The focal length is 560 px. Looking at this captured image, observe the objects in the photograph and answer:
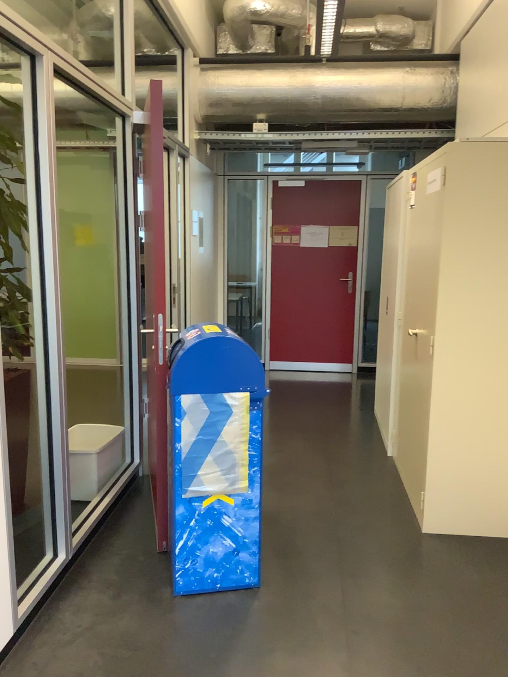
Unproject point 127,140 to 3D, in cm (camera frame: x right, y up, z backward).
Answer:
(-70, 106, -312)

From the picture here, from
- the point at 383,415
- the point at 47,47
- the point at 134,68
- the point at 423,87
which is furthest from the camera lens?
the point at 423,87

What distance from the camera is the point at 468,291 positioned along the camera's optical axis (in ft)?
8.48

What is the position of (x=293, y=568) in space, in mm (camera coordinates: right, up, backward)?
(180, -1051, -2492)

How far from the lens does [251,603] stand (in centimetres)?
225

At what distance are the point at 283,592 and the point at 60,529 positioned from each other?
976mm

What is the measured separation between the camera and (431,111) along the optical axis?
15.3ft

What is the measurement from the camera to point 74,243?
3.08m

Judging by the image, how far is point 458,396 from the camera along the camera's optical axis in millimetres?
2707

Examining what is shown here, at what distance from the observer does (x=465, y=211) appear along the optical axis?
8.34 ft

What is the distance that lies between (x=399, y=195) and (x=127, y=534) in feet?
7.84

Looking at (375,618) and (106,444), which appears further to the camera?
(106,444)

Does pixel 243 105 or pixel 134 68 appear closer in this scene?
pixel 134 68

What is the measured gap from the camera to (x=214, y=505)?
2.28 meters

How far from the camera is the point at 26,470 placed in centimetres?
246

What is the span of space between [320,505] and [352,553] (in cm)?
49

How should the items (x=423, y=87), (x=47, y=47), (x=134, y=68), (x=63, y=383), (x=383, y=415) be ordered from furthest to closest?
(x=423, y=87), (x=383, y=415), (x=134, y=68), (x=63, y=383), (x=47, y=47)

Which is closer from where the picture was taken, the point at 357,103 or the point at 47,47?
the point at 47,47

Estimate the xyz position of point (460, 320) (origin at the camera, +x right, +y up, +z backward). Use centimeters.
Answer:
(97, 5, -263)

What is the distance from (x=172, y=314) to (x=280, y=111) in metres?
1.93

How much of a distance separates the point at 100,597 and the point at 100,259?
5.72ft

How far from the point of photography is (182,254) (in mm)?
4691

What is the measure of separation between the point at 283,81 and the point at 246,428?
11.3ft
